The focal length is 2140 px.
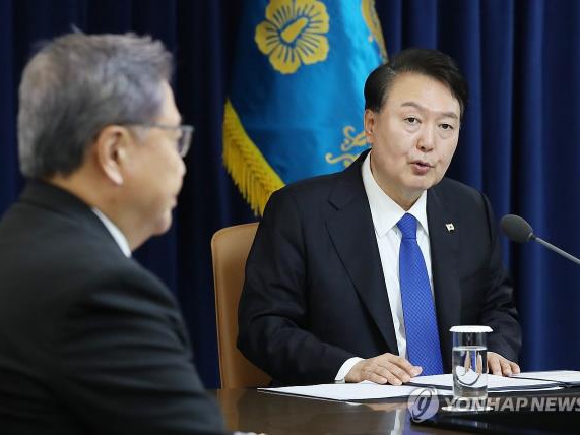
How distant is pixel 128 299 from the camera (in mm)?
2194

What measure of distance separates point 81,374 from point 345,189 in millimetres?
3628

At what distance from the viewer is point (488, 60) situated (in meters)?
8.70

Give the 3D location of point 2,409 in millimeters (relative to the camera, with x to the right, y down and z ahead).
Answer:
(-296, 197, 2205)

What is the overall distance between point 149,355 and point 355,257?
3.29 meters

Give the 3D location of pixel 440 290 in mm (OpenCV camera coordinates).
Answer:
(385, 186, 5476)

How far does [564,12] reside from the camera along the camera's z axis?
897 centimetres

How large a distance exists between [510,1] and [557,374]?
4099 mm

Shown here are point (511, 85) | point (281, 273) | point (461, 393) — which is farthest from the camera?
point (511, 85)

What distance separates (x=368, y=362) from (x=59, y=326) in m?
2.55

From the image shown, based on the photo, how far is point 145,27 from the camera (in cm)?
756

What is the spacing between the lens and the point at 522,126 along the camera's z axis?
28.9 feet

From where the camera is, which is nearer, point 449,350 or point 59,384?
point 59,384

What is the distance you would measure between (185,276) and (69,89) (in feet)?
17.9

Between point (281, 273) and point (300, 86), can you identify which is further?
point (300, 86)

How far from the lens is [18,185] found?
23.8ft

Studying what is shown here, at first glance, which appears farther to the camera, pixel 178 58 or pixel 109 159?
pixel 178 58

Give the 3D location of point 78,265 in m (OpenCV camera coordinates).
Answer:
(-0.22, 0.05, 2.22)

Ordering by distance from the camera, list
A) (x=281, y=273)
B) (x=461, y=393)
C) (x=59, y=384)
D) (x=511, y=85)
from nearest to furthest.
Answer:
(x=59, y=384)
(x=461, y=393)
(x=281, y=273)
(x=511, y=85)

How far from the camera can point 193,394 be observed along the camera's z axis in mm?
2213

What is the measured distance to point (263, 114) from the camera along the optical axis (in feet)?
23.0

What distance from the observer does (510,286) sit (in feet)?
19.5

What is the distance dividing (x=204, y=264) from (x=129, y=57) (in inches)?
207
